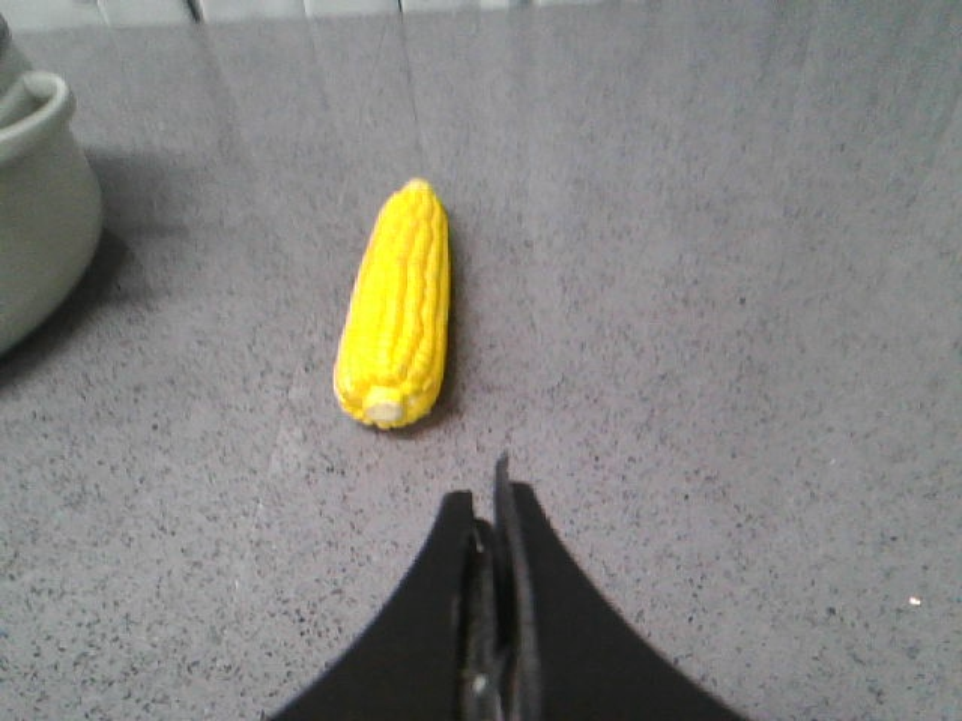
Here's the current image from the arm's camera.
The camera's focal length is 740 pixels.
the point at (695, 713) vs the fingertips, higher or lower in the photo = lower
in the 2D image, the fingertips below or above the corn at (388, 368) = below
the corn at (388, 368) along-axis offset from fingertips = 20 cm
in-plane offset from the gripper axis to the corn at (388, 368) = 4 cm to the left / 5 cm down
